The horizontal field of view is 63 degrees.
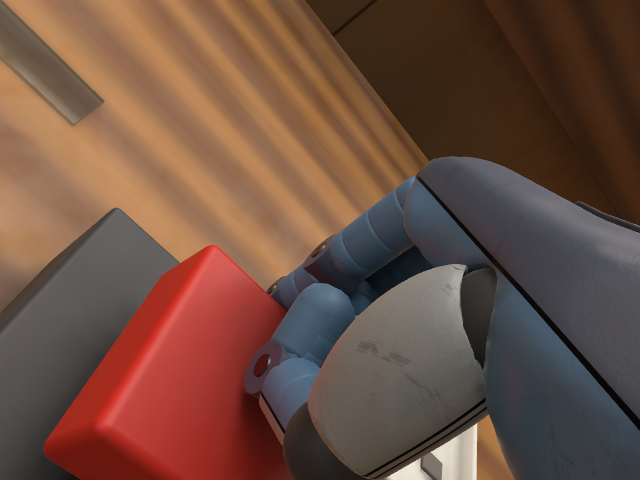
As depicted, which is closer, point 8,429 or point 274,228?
point 8,429

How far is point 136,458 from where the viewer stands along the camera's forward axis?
3.95 inches

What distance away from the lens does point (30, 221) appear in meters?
0.198

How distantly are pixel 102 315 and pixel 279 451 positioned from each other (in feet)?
0.214

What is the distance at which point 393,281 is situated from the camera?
0.475ft

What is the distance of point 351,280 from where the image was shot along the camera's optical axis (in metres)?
0.139

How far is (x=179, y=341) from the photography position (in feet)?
0.384

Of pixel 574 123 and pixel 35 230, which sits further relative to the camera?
pixel 574 123

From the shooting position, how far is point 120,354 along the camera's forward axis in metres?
0.119

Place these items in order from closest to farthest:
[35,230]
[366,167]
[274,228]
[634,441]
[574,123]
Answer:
[634,441], [35,230], [274,228], [366,167], [574,123]

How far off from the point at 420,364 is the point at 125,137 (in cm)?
21.4

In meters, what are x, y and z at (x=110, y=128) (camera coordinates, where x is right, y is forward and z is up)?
(-0.099, 0.245, 0.053)

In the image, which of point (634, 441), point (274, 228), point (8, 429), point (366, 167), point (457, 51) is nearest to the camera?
point (634, 441)

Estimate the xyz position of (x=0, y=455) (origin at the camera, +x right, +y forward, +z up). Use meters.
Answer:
(-0.073, 0.118, -0.049)

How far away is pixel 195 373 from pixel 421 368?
0.059 meters

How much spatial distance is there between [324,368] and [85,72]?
218 mm

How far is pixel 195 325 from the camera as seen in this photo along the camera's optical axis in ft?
0.401

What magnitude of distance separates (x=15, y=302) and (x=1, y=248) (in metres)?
0.036

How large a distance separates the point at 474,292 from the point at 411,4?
0.540 metres

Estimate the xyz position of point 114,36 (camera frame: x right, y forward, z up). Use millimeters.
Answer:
(-108, 272, 107)

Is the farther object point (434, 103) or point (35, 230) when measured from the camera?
point (434, 103)

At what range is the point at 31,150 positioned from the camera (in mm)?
210

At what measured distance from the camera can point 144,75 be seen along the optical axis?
0.908 ft
